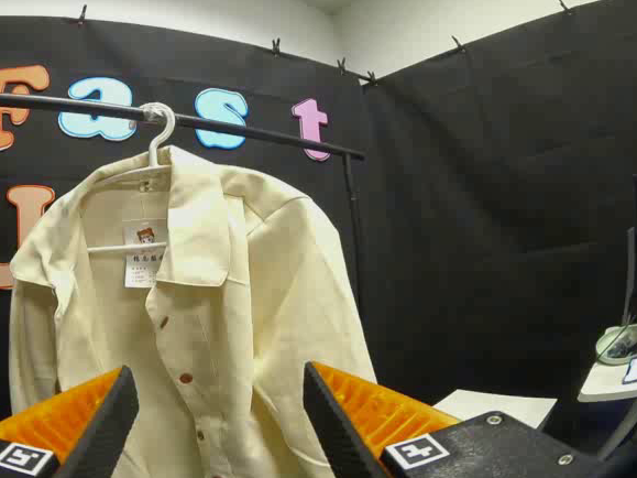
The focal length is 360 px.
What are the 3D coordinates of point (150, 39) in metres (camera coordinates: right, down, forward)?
(-0.574, -0.851, 0.998)

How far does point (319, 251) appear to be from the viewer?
38.3 cm

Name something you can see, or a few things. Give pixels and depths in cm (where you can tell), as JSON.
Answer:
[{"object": "cream button-front shirt", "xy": [194, 322], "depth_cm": 37.4}, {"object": "counter", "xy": [611, 383]}, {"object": "white hanger", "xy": [153, 159]}, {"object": "black rail", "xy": [56, 104], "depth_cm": 29.3}]

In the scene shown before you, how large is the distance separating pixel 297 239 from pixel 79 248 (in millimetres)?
262

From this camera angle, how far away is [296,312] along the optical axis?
0.381m

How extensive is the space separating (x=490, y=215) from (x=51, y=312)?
145.3cm

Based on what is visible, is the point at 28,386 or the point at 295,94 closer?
the point at 28,386

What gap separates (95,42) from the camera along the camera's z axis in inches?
33.49

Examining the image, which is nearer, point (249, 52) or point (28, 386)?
point (28, 386)

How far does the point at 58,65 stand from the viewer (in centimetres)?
75.8

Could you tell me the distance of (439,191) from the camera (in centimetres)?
150.8

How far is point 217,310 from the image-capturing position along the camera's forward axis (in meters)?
0.371

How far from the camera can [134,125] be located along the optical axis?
89.5cm

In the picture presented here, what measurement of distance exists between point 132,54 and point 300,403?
126.8cm

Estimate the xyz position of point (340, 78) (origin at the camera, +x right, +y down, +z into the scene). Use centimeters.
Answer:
(16.4, -92.7, 167.0)

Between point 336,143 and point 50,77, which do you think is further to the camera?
point 336,143

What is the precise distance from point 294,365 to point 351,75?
5.931ft

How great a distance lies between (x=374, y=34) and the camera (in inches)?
92.44
